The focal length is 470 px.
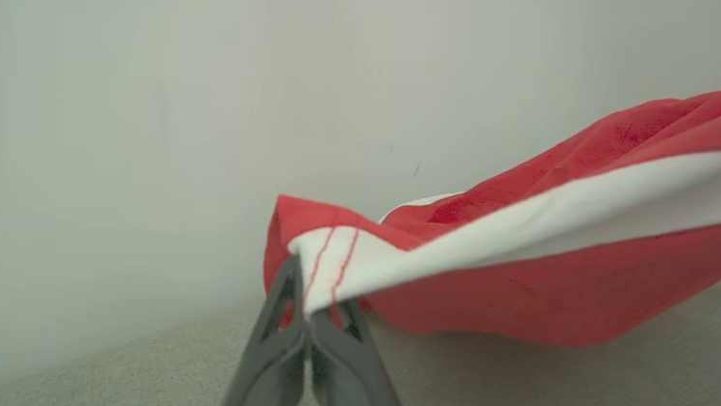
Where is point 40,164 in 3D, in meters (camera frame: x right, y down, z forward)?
(-0.270, -0.033, 0.366)

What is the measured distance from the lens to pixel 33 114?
0.353 m

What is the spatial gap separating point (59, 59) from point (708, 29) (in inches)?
33.21

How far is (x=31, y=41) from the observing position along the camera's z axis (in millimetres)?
340

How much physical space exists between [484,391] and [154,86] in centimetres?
34.6

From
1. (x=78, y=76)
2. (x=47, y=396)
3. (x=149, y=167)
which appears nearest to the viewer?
(x=47, y=396)

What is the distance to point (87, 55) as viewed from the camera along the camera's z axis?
0.363 metres

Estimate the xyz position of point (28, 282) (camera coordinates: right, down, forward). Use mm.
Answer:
(-300, 71, 387)

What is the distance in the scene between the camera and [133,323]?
447 millimetres

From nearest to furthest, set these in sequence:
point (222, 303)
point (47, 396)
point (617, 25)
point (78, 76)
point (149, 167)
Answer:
1. point (47, 396)
2. point (78, 76)
3. point (149, 167)
4. point (222, 303)
5. point (617, 25)

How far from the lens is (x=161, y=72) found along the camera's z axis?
0.395 m

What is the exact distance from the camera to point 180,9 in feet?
1.273

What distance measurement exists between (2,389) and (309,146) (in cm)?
33.1

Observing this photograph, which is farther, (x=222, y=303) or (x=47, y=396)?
(x=222, y=303)

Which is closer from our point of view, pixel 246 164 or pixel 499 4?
pixel 246 164

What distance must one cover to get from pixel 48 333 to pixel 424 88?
457 mm

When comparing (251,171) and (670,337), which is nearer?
(670,337)

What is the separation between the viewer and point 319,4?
1.466 feet

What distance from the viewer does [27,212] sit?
371 mm

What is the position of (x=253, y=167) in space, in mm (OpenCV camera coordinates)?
(-108, -35, 461)

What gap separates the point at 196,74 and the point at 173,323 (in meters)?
0.253

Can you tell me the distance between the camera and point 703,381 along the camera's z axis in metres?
0.260

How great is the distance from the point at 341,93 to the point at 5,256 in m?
0.347
